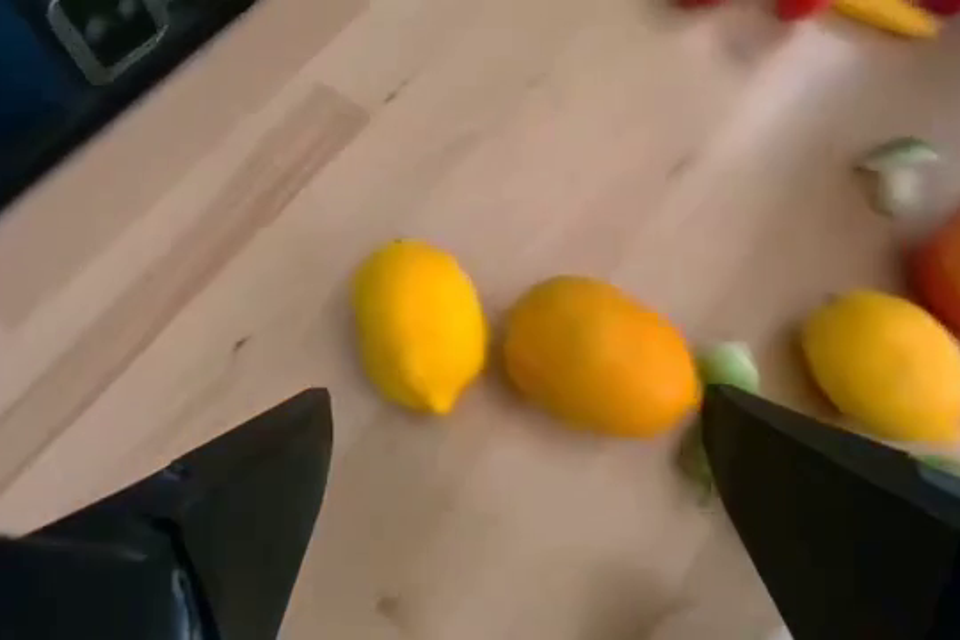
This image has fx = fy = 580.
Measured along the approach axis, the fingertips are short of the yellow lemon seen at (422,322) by 4 inches.
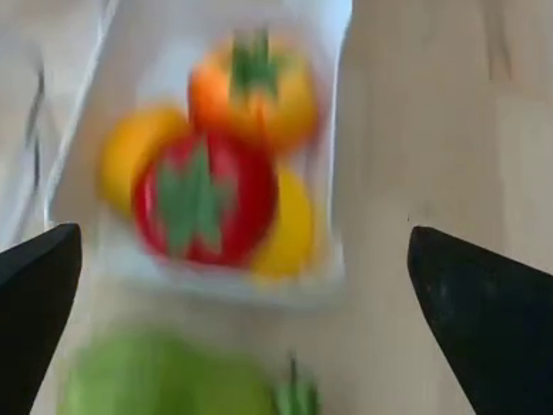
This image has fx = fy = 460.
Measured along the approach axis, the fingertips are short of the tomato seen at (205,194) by 3 inches.
